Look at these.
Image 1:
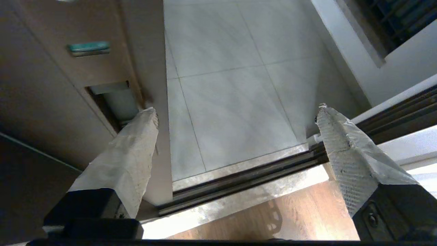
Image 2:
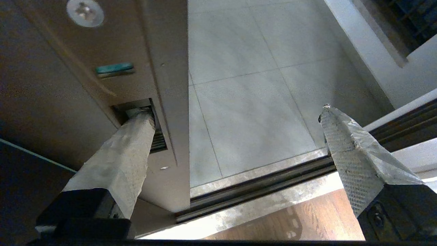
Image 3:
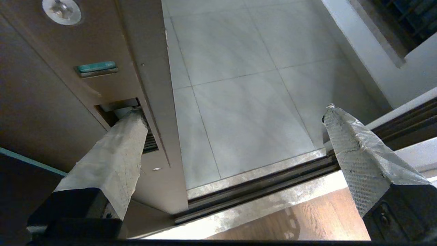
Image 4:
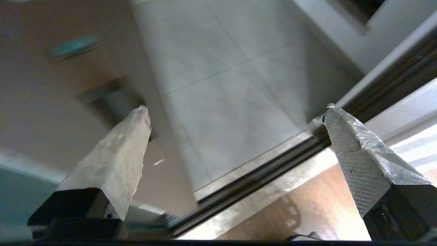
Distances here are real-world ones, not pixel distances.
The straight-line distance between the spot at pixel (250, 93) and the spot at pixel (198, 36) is 62 cm.
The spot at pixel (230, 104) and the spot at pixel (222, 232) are 76 cm apart.
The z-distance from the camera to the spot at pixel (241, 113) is 142 cm.
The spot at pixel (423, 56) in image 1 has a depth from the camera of 124 cm.
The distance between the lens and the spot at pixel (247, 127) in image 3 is 140 cm.
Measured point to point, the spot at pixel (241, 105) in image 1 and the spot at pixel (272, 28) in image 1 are 78 cm apart.
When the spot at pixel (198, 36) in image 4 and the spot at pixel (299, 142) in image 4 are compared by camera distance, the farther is the spot at pixel (198, 36) in image 4.
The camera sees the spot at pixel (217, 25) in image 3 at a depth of 172 cm.
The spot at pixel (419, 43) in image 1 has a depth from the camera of 124 cm.
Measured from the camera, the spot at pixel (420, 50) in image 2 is 129 cm away.
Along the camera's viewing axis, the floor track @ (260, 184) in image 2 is 124 cm out.
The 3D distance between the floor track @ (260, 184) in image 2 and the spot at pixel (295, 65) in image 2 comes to 93 cm.
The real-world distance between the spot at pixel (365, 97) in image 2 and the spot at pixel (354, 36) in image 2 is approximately 51 cm.
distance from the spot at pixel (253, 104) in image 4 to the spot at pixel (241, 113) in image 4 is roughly 11 cm
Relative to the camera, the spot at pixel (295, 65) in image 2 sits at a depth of 163 cm.
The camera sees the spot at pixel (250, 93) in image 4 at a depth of 149 cm.
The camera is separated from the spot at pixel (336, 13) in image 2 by 180 cm.
